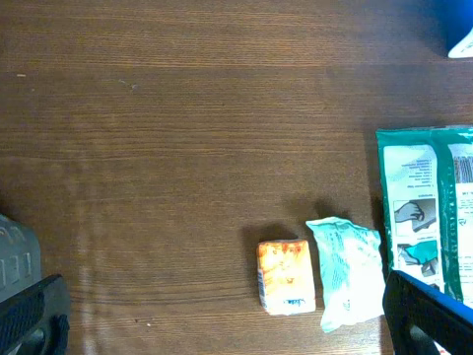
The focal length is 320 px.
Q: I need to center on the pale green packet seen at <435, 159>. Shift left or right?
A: right
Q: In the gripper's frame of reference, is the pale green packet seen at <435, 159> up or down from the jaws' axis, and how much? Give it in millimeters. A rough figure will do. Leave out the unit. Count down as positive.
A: 68
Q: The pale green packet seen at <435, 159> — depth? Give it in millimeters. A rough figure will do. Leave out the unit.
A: 362
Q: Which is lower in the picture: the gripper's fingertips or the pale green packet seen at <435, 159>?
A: the gripper's fingertips
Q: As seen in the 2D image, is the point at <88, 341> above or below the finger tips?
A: below
